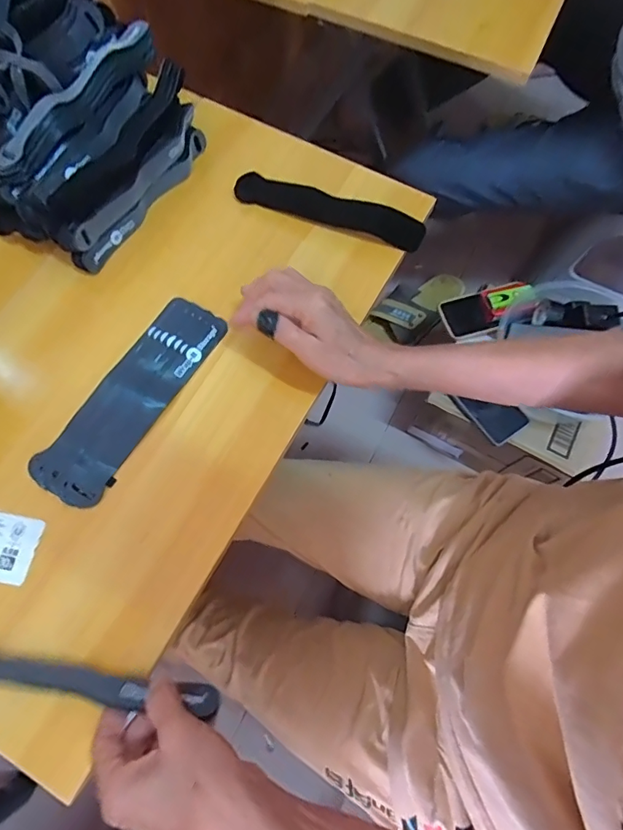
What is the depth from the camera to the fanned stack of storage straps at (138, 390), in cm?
39.5
